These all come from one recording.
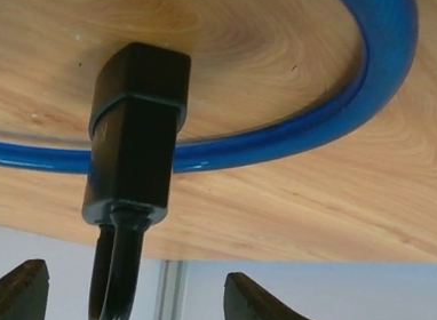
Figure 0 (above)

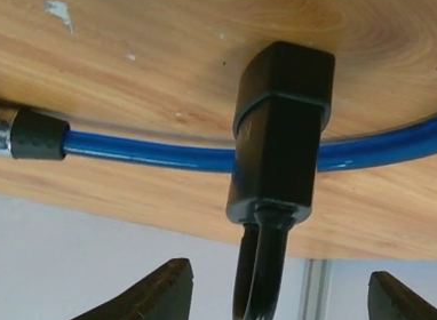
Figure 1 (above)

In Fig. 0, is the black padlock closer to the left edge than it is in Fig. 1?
yes
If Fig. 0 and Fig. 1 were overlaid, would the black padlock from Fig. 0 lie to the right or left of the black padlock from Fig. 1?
left
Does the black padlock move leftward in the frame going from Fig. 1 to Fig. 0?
yes
